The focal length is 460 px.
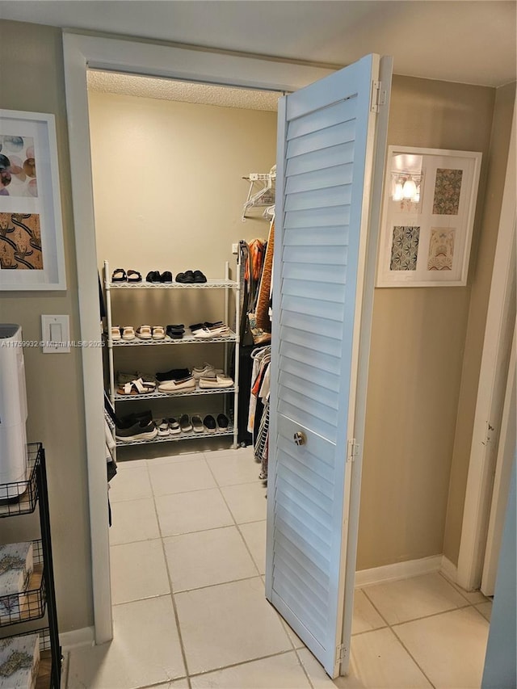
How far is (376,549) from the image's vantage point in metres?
2.22

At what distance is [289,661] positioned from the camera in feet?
5.91

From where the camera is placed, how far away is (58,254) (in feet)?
5.13

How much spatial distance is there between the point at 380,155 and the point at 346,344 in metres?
0.58

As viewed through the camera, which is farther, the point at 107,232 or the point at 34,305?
the point at 107,232

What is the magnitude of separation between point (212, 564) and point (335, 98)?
215 cm

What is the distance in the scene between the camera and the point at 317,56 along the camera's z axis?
1.66 metres

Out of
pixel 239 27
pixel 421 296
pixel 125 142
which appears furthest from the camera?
pixel 125 142

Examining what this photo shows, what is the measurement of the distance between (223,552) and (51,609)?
1.01m

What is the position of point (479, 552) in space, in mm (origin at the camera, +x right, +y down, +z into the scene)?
(1036, 973, 2162)

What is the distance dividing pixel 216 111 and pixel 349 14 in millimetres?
2445

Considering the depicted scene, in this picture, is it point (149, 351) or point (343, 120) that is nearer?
point (343, 120)

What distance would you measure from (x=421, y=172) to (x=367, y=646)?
1956 mm

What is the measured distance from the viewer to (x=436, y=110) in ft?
6.15

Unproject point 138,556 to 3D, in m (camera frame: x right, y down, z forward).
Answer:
(-0.62, 1.10, 2.39)

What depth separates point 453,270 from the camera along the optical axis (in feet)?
6.65

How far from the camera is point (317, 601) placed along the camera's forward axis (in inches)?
69.9

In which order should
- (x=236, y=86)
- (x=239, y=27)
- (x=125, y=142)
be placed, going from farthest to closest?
1. (x=125, y=142)
2. (x=236, y=86)
3. (x=239, y=27)

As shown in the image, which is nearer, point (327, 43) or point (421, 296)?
point (327, 43)

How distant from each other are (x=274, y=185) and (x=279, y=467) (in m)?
2.22

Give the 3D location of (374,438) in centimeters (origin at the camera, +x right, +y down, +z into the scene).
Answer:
(52, 42, 209)

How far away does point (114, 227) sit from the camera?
3479 mm

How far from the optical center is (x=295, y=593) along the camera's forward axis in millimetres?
1921
